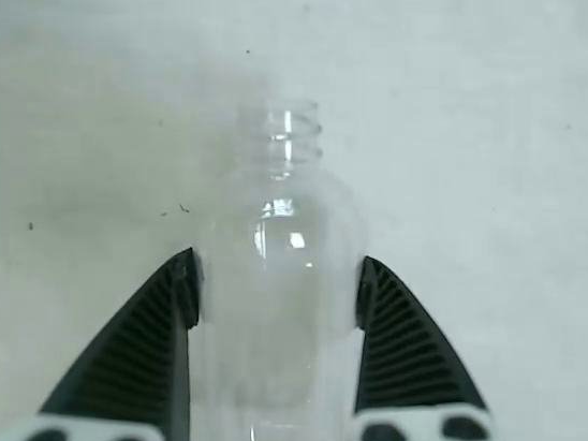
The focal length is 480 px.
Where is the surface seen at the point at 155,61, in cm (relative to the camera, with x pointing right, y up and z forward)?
(-3.7, 4.2, 13.0)

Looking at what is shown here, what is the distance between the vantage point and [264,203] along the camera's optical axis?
0.141m

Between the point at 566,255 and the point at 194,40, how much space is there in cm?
12.9

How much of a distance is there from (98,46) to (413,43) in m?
0.084

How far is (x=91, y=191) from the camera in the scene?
5.50 inches

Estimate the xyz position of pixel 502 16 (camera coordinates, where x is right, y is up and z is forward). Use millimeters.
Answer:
(56, 55, 130)

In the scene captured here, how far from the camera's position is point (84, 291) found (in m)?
0.149

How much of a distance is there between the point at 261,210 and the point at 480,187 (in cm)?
6.6

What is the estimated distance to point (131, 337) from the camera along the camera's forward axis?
0.101 metres

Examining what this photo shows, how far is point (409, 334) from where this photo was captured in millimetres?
104

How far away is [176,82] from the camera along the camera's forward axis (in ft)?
0.431

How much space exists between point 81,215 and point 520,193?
131 mm

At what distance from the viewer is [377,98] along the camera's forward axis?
135mm

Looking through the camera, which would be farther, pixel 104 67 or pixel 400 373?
pixel 104 67

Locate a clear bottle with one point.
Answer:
[275, 211]

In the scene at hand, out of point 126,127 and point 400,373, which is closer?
point 400,373

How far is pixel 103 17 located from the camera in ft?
0.413
